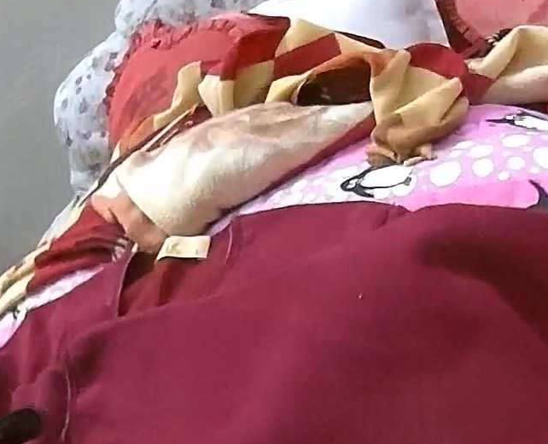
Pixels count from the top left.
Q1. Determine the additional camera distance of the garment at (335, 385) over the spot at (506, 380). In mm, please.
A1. 29

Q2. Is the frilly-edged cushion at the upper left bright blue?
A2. No, it's red.

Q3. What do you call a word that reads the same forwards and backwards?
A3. A word that reads the same both ways is called a palindrome.

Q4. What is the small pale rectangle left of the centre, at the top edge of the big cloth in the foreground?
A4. It looks like a fabric label on a garment.

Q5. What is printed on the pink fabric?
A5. Penguins and white spots

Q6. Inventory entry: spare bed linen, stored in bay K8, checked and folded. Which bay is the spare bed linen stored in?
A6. The spare bed linen is stored in bay K8.

